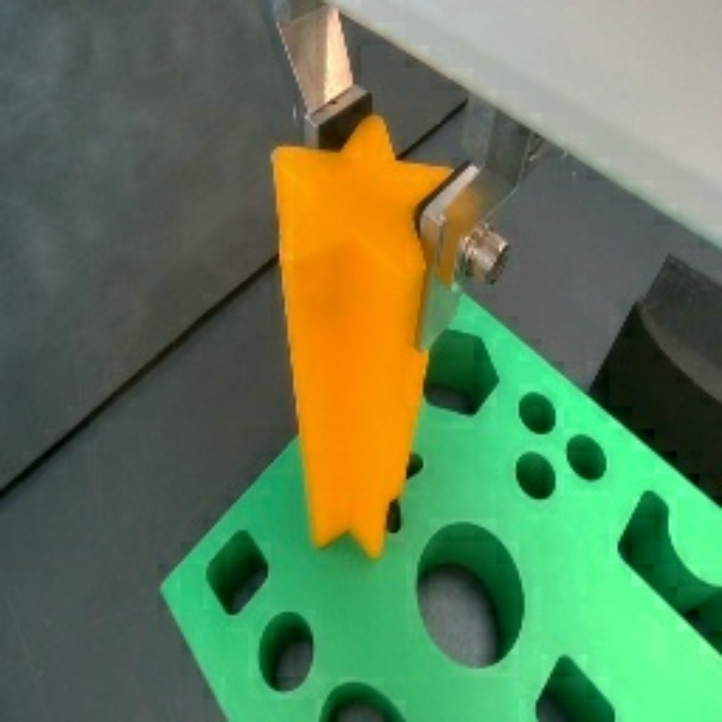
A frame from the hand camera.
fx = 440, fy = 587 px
[request] How far does the camera sit from pixel [633, 286]?
[reply] 370 mm.
[request] Depth check: which is nearer the camera, pixel [415, 139] or pixel [401, 320]?
[reply] Pixel [401, 320].
[request] Quick one: pixel [35, 506] or pixel [489, 291], which is farther out from the camera?
[reply] Pixel [489, 291].
[request] What's the camera's distance to pixel [133, 562]?
[reply] 277 mm.
